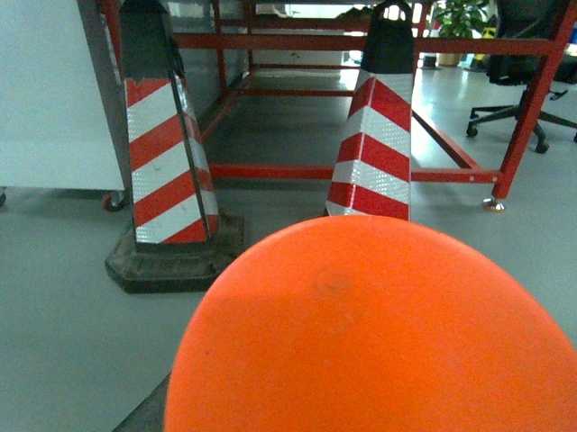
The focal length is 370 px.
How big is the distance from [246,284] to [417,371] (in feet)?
0.132

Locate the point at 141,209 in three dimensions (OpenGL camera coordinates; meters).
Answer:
(-0.385, 0.039, -0.907)

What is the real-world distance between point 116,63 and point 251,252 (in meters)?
1.197

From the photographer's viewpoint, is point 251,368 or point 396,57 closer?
point 251,368

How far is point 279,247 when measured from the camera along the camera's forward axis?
0.089 meters

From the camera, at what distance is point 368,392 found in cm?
6.3

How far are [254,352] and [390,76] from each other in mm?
886

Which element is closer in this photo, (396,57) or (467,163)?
(396,57)

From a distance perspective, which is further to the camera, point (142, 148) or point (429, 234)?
point (142, 148)

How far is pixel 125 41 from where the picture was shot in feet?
2.461

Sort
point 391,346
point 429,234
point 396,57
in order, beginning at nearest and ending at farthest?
point 391,346
point 429,234
point 396,57

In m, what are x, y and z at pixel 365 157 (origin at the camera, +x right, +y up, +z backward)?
(0.176, 0.170, -0.908)

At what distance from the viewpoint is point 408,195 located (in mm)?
979

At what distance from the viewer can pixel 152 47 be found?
2.500 ft

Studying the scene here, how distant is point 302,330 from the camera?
0.071 m

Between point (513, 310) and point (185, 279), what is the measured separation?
0.908m

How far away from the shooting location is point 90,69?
101.9 centimetres

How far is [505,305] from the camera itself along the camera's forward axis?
73mm

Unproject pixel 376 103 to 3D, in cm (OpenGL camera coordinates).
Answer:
(19.3, 29.0, -85.9)

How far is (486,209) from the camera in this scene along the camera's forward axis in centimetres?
135.8

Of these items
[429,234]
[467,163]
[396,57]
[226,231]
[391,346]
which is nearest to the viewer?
[391,346]
